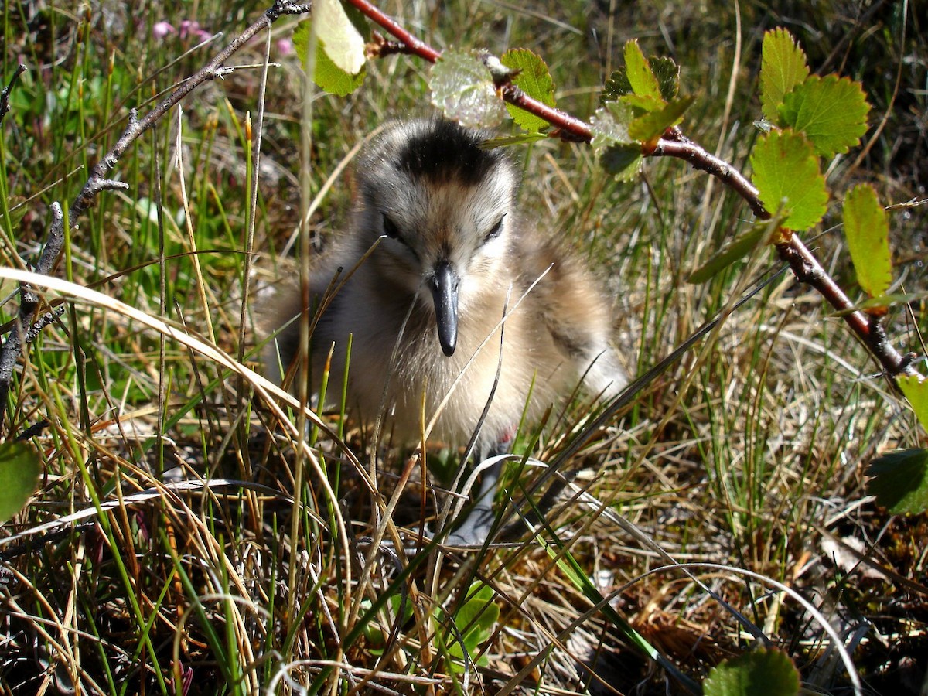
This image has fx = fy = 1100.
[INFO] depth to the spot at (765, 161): 0.174 m
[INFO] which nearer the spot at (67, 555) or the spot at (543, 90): the spot at (543, 90)
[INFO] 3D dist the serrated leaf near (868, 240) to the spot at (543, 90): 0.058 m
